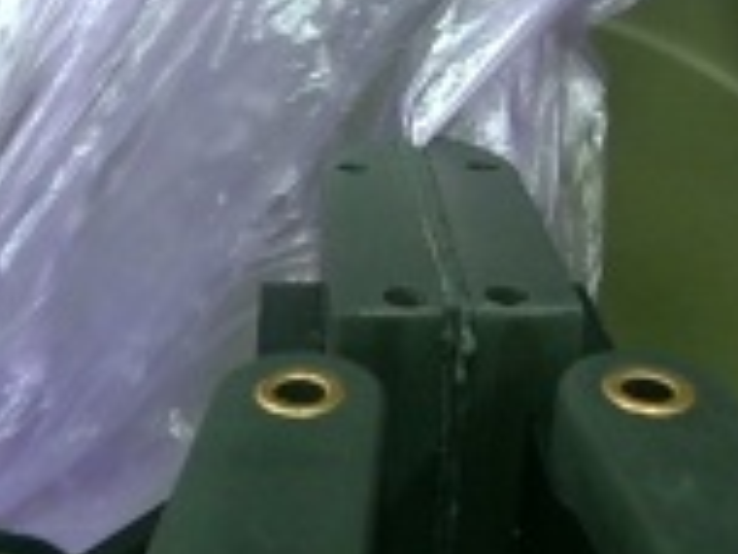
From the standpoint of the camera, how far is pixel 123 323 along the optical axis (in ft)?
0.47

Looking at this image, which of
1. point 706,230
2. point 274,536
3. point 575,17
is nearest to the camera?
point 274,536

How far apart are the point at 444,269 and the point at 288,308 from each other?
1.6 cm

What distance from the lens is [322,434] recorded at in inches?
2.73

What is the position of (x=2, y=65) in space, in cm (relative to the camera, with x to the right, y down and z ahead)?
(-5.7, -3.3, 16.1)

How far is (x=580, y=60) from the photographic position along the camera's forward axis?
137 millimetres

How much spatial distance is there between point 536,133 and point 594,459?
0.234 feet

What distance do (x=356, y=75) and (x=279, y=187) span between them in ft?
0.06

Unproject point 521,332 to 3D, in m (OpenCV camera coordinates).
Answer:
(0.012, 0.004, 0.084)

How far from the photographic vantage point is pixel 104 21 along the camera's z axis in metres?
0.16

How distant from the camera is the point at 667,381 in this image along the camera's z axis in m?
0.08

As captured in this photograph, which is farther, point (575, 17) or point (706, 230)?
point (706, 230)

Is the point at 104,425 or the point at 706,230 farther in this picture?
the point at 706,230

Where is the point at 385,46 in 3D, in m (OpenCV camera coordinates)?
(0.002, -0.031, 0.141)

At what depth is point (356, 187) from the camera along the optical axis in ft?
0.35

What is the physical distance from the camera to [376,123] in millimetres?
139

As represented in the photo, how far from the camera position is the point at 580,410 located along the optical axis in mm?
74

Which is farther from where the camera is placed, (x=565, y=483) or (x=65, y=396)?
(x=65, y=396)

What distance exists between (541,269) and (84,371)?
76 millimetres

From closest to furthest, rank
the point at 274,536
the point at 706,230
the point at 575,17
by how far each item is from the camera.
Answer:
the point at 274,536
the point at 575,17
the point at 706,230

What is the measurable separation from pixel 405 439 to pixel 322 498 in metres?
0.02

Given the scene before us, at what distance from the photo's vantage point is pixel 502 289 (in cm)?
8.7
